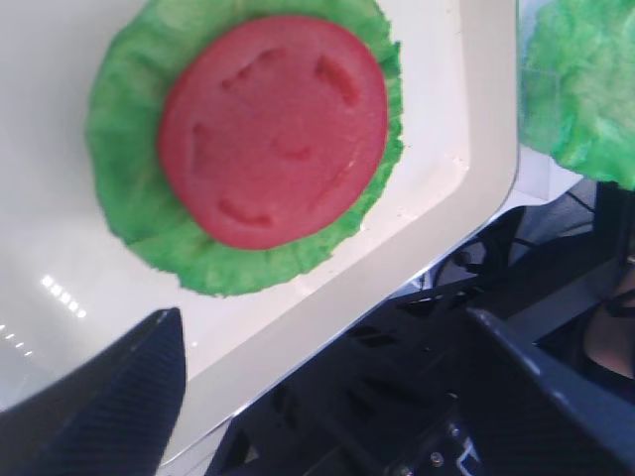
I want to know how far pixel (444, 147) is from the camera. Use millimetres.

I'd estimate 262 mm.

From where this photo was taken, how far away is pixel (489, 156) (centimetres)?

I'd say 26.7 cm.

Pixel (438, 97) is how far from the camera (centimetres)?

About 24.3 cm from the camera.

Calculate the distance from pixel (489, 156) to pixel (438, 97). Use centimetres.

Looks like 4.9 cm.

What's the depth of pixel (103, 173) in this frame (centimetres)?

14.6 cm or so.

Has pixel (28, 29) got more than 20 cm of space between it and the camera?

no

